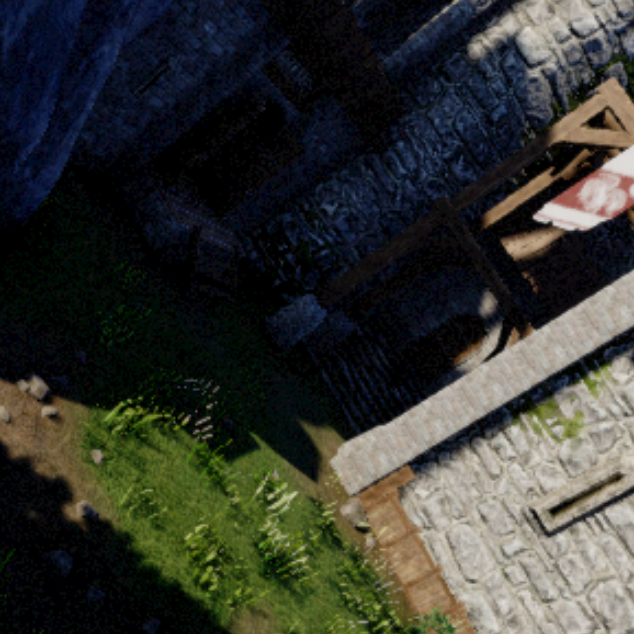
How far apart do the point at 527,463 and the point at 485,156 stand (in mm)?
8618

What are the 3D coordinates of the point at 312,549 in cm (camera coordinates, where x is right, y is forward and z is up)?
(-7, 1256, -435)

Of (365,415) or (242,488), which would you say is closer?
(242,488)

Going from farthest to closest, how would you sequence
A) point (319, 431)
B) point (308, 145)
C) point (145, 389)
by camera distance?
point (308, 145) > point (319, 431) > point (145, 389)

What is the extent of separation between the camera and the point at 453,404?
15453mm

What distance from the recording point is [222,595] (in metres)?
9.09

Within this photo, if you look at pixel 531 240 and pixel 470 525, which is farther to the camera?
pixel 531 240

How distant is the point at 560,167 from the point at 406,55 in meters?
4.89

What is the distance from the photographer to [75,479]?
831 cm

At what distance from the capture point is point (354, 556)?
14062mm

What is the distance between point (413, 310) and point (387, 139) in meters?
5.54

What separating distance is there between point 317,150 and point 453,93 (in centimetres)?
388

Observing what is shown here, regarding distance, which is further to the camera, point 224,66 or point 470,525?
point 470,525

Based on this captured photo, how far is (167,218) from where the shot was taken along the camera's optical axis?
14.8 metres

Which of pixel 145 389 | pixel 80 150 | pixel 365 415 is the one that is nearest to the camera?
pixel 145 389

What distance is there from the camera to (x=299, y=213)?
20.1 metres

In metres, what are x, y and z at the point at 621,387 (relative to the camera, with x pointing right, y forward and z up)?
(6.49, 14.78, -1.56)

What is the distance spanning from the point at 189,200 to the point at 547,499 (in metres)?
10.3

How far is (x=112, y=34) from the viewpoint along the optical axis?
10.2 meters

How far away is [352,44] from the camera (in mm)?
15620

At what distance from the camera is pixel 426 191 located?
1979 centimetres

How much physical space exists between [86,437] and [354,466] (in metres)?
8.27

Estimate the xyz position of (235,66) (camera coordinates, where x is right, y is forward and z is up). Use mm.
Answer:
(-1546, 14215, 4689)
